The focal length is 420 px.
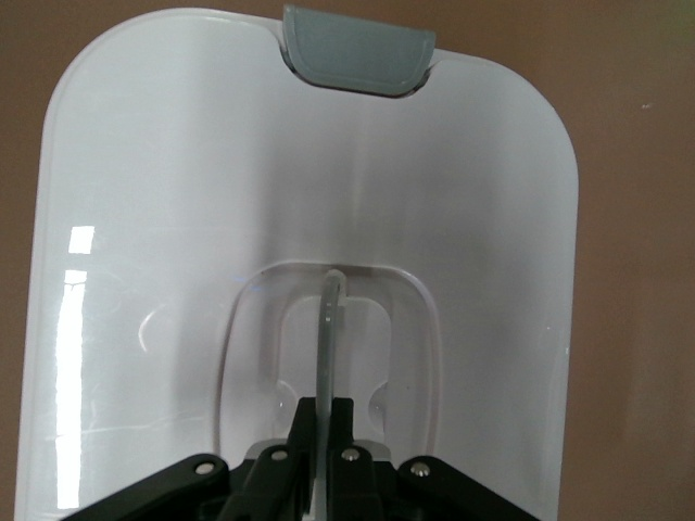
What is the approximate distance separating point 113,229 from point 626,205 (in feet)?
1.428

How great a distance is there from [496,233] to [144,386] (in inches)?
7.02

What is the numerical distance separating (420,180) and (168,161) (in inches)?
4.56

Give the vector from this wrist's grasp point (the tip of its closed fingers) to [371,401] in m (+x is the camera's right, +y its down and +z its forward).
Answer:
(0.021, 0.004, 0.041)

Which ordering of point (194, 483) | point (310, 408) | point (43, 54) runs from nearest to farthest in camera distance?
1. point (194, 483)
2. point (310, 408)
3. point (43, 54)

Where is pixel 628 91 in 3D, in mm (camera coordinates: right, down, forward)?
(267, -167, 402)

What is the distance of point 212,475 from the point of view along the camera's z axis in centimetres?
10.6

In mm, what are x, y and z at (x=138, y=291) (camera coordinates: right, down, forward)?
(-92, 11, 181)

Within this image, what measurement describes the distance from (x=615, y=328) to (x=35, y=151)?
508 millimetres

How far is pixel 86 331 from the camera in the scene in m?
0.172

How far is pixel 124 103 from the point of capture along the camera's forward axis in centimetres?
17.3

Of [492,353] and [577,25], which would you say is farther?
[577,25]

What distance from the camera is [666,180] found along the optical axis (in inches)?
16.49

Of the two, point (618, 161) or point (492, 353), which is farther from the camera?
point (618, 161)

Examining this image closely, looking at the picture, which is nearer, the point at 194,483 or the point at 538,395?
the point at 194,483

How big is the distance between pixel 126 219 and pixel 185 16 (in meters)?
0.088

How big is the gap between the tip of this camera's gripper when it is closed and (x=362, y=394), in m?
0.043

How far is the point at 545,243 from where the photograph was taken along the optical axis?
20.7 cm

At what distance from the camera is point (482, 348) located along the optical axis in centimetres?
21.3

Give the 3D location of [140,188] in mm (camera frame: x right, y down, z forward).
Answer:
(-90, -33, 179)

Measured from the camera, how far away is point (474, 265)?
21.1 centimetres

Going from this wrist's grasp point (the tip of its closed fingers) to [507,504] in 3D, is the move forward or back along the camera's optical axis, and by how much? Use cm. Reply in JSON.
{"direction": "back", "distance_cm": 6.8}

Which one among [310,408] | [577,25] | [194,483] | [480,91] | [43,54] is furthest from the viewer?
[577,25]

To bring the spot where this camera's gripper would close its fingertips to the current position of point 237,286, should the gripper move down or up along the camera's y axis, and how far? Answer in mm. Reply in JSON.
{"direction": "up", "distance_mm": 53}

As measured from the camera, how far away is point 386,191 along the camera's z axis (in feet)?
0.670

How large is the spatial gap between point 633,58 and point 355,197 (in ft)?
1.231

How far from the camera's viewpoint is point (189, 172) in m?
0.185
